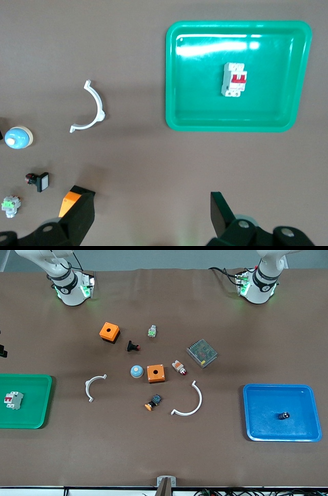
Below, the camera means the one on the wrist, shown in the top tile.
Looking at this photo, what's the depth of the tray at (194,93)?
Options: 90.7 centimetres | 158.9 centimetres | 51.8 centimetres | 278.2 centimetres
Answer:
51.8 centimetres
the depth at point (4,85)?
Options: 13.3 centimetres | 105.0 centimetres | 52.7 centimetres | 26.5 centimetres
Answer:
52.7 centimetres
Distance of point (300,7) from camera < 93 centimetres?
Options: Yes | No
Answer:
Yes
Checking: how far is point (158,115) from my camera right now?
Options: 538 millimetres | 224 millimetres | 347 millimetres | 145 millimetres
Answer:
538 millimetres
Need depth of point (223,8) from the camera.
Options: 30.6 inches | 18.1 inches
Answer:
18.1 inches
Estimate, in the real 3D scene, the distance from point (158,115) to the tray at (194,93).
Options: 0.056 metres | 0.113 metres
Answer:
0.113 metres
